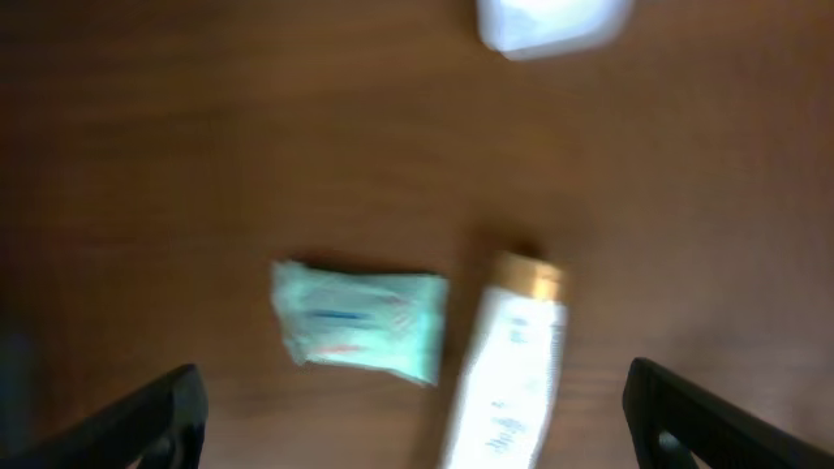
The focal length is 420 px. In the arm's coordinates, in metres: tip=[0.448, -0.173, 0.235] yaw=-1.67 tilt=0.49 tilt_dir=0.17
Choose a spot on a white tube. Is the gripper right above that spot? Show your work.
White tube: pixel (511, 370)
Where the gripper would land: (459, 283)
Offset right in the picture ~ 0.039 m
Offset up in the picture ~ -0.056 m
Picture right, in the arm's axes = (cos(yaw), sin(yaw)) = (cos(-1.67), sin(-1.67)) = (-0.099, -0.995)
Picture up, in the arm's axes = (-sin(yaw), cos(yaw)) = (0.995, -0.099)
Move = offset right * picture right + offset up * picture up = 0.039 * (-0.099, -0.995) + (-0.056) * (0.995, -0.099) = (-0.060, -0.033) m
Goal = tip + move = (0.448, -0.173) + (-0.060, -0.033) = (0.388, -0.206) m
Length of the move = sqrt((-0.060)**2 + (-0.033)**2) = 0.068 m
Lined up (within 0.02 m)? 0.068 >= 0.02, so no
